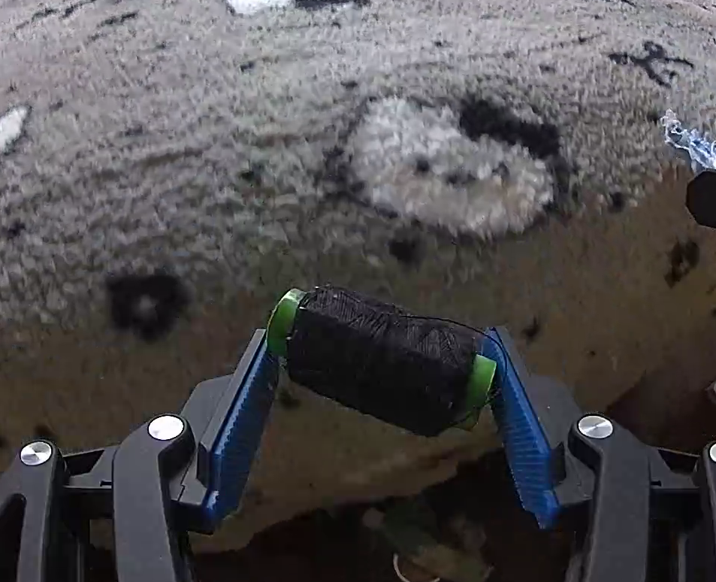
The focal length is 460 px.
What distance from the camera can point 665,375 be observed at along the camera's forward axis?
25.85 inches

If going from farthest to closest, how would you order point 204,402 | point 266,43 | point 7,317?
point 266,43 → point 7,317 → point 204,402

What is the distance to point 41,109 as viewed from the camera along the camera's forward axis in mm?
186

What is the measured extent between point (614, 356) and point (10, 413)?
293mm

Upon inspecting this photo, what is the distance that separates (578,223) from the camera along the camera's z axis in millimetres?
173

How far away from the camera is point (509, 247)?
0.552 feet

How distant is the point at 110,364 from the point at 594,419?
146 millimetres

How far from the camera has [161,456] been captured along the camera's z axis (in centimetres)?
7.1

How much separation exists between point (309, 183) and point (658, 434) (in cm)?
71.3

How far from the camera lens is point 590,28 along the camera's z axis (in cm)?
25.1

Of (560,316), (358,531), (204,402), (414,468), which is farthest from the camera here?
(358,531)

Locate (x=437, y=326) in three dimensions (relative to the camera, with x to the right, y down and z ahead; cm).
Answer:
(1.8, 0.8, 10.7)

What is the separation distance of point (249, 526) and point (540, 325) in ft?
0.680

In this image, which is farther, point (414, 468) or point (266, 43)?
point (414, 468)

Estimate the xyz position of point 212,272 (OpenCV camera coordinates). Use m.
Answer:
(-0.049, -0.005, 0.151)

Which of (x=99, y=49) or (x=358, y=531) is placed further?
(x=358, y=531)

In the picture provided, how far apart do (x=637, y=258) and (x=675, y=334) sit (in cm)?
11.2

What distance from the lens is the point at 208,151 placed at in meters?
0.169

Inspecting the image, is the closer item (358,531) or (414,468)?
(414,468)

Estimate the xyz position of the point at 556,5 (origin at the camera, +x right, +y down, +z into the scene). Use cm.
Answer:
(14.8, -20.8, 27.3)

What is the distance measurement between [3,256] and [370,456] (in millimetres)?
185

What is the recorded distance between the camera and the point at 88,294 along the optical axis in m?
0.143

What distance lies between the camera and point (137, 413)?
0.496 feet
